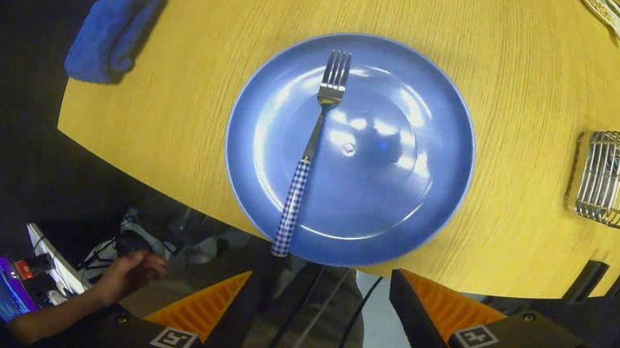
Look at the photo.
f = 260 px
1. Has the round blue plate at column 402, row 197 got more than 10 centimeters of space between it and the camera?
Yes.
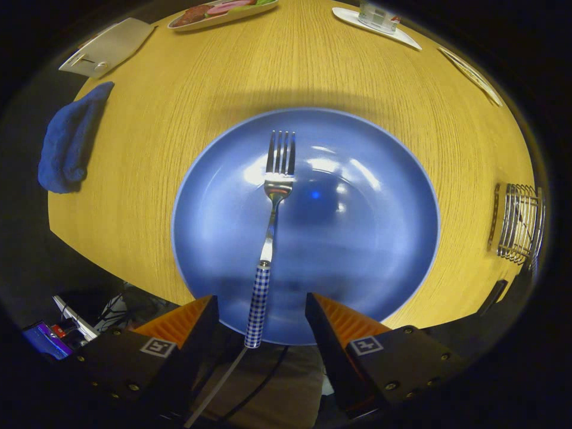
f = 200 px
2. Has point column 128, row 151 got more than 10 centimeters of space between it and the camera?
Yes.
